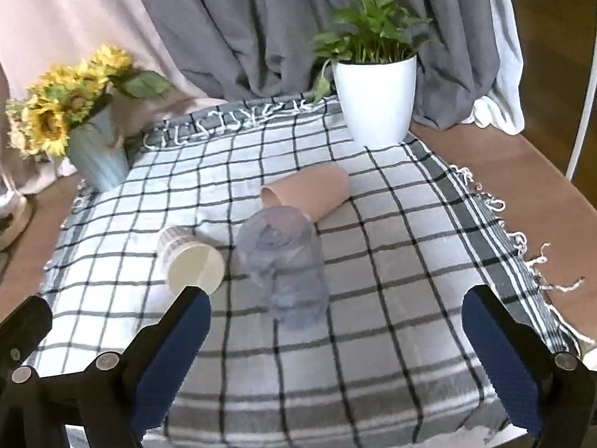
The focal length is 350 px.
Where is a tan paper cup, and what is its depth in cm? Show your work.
Pixel: (320, 188)
Edges: (297, 171), (317, 220)
Apparent span = √((317 - 297)² + (220 - 171)²) = 53 px
Physical span ≈ 6.8 cm
Distance from the camera = focal length × physical span / apparent span = 350 × 6.8 / 53 = 44.9 cm
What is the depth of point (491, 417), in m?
0.27
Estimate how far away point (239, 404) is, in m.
0.28
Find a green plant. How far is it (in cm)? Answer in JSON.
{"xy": [375, 34], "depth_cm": 49.7}
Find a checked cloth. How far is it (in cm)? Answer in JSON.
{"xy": [388, 372], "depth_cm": 29.0}
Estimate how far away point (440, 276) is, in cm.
37.0
